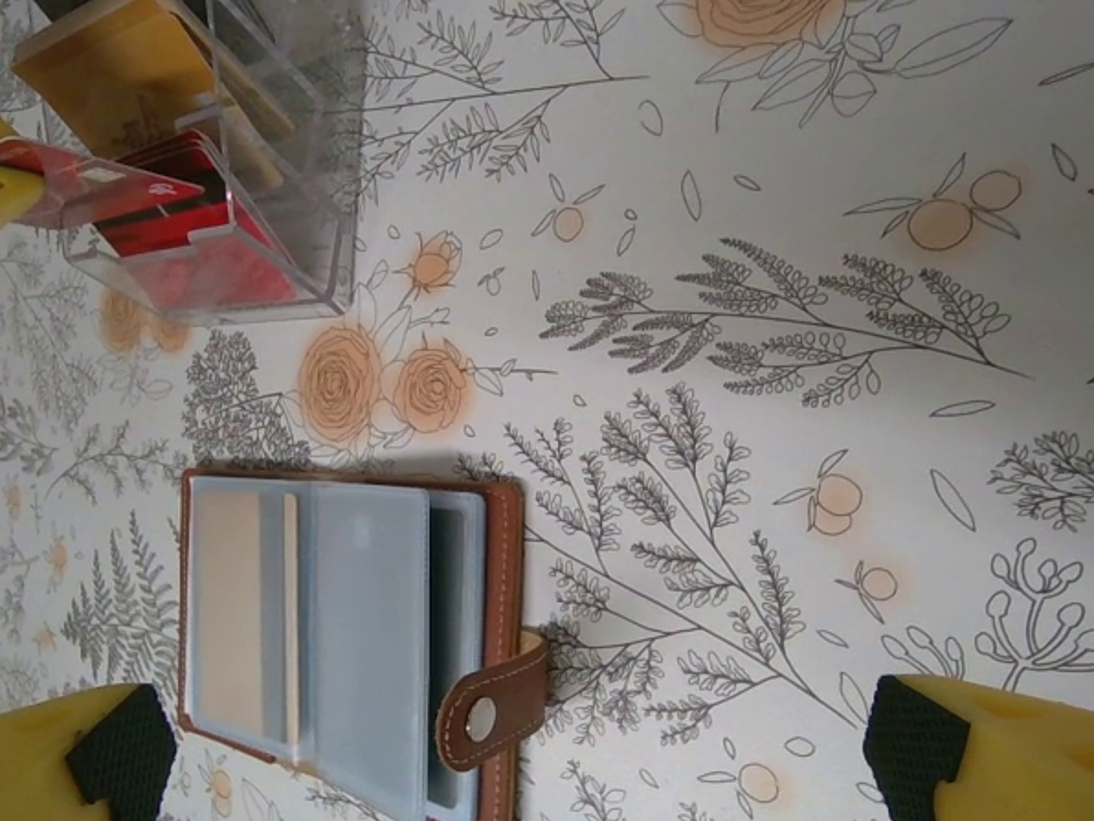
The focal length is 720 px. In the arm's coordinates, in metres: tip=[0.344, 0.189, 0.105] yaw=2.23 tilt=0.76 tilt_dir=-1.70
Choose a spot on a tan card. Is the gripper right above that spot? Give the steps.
Tan card: pixel (230, 607)
Where the gripper would land: (734, 611)
Error right in the picture ≈ -0.179 m
Error up in the picture ≈ -0.011 m
Picture right, in the arm's axes = (cos(yaw), sin(yaw)) = (cos(2.23), sin(2.23)) = (-0.612, 0.790)
Picture up, in the arm's axes = (-sin(yaw), cos(yaw)) = (-0.790, -0.612)
Move = error right × picture right + error up × picture up = -0.179 × (-0.612, 0.790) + (-0.011) × (-0.790, -0.612) = (0.118, -0.135) m
Goal = tip + move = (0.344, 0.189) + (0.118, -0.135) = (0.462, 0.054) m
Length of the move = √(0.118² + (-0.135)²) = 0.179 m
Lined up (within 0.02 m)? 0.179 ≥ 0.02, so no
